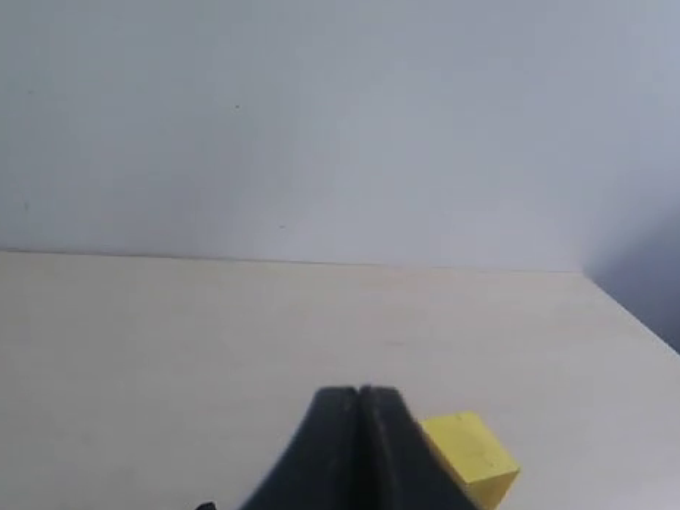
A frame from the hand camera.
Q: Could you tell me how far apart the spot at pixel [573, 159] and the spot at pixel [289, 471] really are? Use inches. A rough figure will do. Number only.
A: 32
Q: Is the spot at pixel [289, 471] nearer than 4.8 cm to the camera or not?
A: no
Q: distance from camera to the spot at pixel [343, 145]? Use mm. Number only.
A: 701
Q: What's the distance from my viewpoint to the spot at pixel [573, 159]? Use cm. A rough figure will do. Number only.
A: 85
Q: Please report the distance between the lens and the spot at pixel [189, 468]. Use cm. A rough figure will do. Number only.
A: 49
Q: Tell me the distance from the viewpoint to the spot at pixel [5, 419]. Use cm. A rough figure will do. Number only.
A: 47
